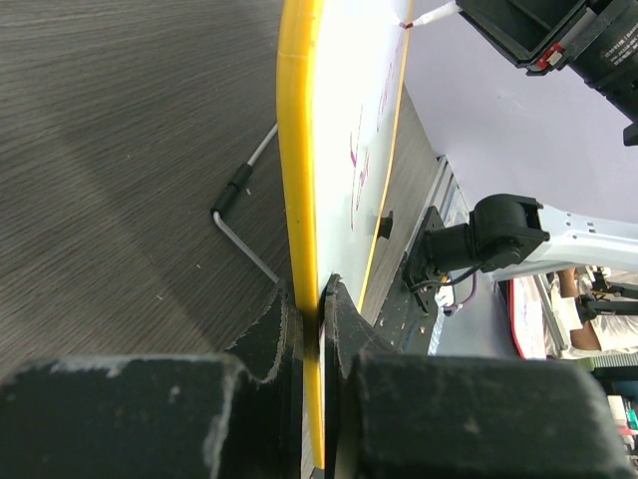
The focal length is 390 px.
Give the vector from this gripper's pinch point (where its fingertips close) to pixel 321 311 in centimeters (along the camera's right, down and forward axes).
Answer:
(0.4, 0.4, -2.7)

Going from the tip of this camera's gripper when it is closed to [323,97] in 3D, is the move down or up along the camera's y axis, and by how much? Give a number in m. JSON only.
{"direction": "up", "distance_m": 0.052}

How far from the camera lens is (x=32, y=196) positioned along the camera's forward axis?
18.4cm

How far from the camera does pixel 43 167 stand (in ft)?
0.627

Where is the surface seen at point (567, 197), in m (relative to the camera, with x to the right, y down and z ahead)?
(0.474, -0.085, 0.742)

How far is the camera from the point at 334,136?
11.2cm

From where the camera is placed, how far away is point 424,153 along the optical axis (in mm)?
701

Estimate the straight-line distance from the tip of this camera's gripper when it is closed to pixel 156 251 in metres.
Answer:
0.123

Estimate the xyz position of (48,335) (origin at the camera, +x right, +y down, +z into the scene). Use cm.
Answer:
(-12.3, 4.3, 17.5)

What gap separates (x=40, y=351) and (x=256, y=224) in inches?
6.50

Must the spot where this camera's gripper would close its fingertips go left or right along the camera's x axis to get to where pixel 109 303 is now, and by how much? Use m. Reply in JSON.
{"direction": "left", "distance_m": 0.106}

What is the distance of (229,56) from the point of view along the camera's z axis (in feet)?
1.077

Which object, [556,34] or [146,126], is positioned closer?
[146,126]

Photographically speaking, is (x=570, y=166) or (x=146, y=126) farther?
(x=570, y=166)

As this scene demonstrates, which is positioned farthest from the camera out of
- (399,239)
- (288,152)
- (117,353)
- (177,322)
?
(399,239)

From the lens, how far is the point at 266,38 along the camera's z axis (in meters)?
0.380

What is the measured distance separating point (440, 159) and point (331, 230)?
0.704 metres

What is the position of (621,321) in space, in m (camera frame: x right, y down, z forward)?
(0.990, 0.263, 1.270)

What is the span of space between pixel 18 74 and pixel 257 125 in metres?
0.173

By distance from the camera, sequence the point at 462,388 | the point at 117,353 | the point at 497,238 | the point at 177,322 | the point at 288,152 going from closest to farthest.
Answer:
the point at 462,388
the point at 288,152
the point at 117,353
the point at 177,322
the point at 497,238

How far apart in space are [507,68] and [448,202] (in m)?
0.246

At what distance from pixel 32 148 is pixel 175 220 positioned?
8.2 centimetres

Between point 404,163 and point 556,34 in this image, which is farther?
point 404,163

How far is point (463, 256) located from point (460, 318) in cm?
14.8

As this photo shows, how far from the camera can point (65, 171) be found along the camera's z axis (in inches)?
7.84

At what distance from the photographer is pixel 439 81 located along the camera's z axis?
0.715m

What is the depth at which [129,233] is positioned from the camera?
0.717ft
